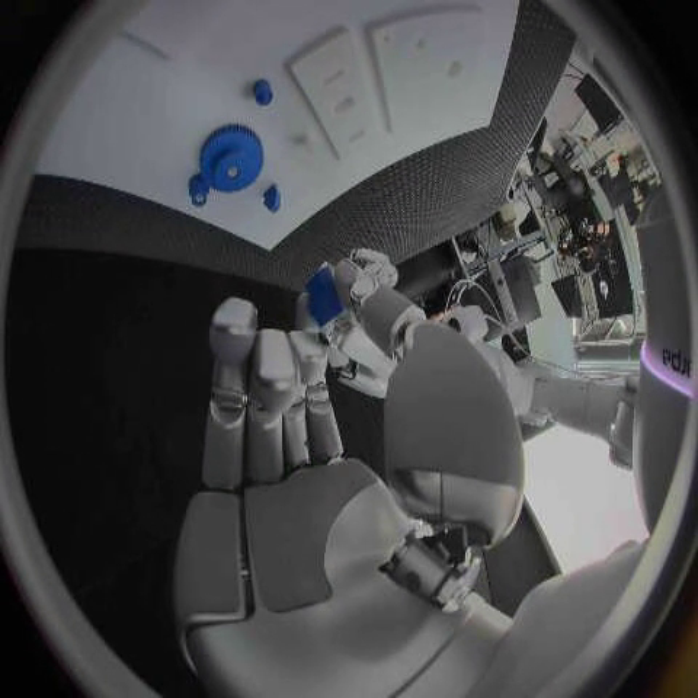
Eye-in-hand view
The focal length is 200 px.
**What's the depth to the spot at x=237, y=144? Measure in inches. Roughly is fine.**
About 5 inches

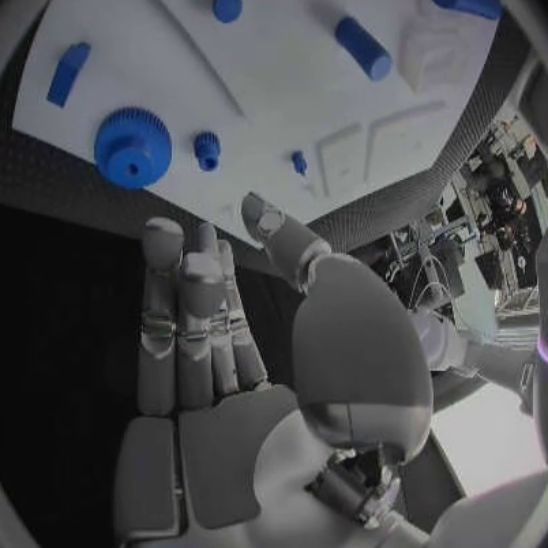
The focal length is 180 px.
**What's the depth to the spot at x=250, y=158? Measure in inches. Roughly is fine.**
About 7 inches

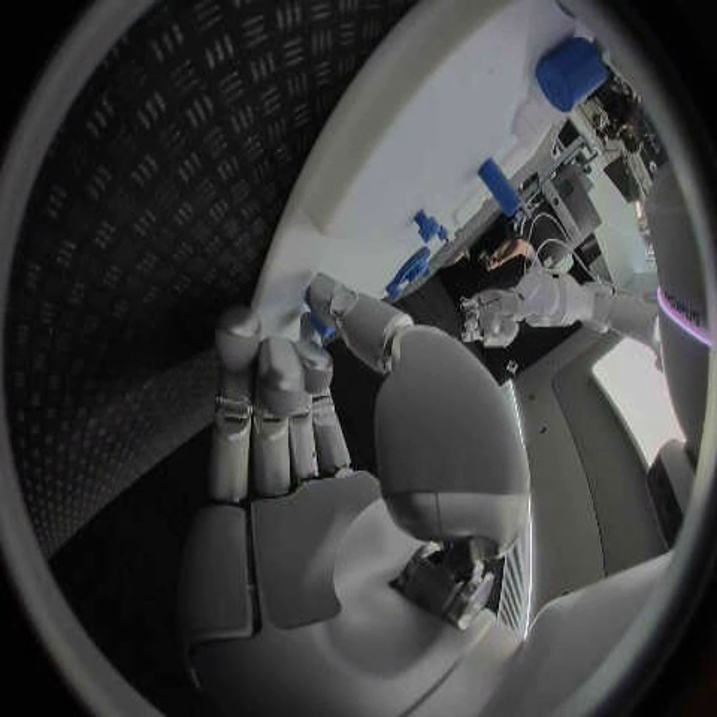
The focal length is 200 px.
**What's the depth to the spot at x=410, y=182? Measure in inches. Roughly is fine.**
About 3 inches

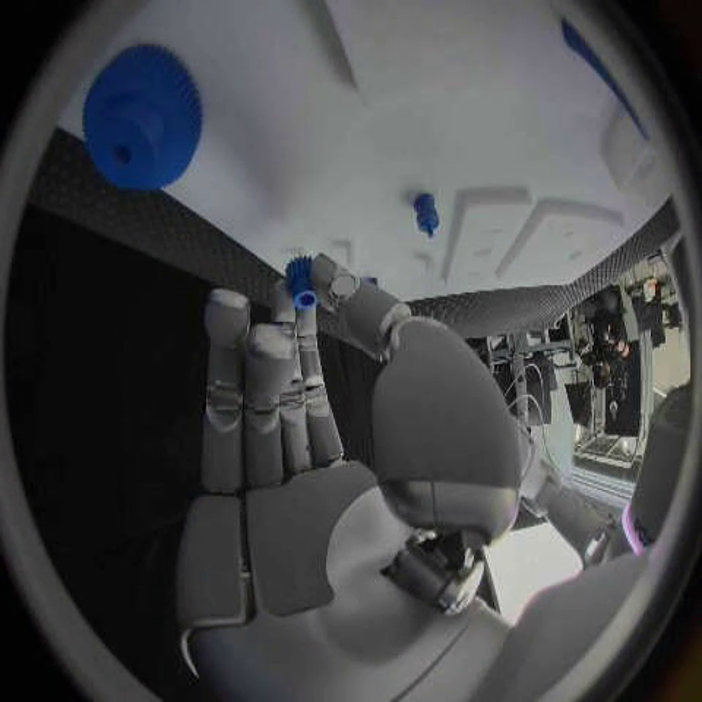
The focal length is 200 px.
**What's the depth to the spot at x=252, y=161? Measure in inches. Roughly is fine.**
About 3 inches

